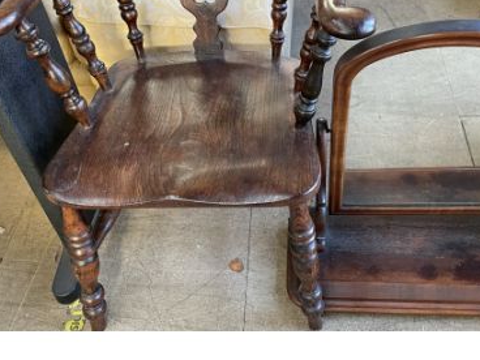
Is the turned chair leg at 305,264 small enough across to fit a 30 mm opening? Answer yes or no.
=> No.
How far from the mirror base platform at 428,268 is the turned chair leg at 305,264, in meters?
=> About 0.306 m.
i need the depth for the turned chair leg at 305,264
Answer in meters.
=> About 1.427 m.
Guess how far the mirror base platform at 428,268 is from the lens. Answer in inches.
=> About 62.2 in.
